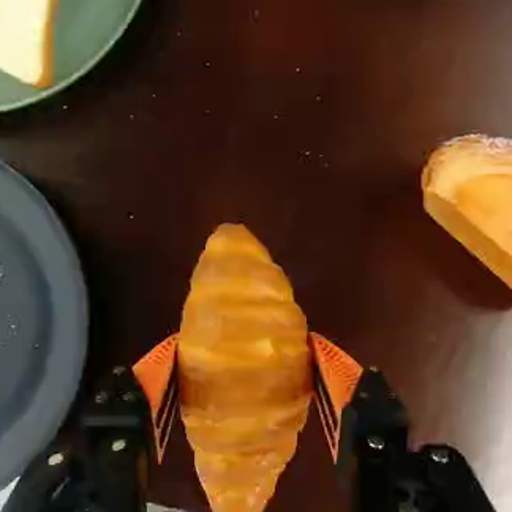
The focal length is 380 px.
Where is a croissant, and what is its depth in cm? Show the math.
Position in the image: (242, 338)
Opposite edges: (179, 378), (310, 371)
Apparent size = √((310 - 179)² + (378 - 371)²) = 131 px
Physical size ≈ 5.8 cm
Depth = focal length · physical size / apparent size = 380 · 5.8 / 131 = 16.8 cm
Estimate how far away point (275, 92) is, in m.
0.267
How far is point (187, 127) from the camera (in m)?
0.267
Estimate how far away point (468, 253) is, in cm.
26.1
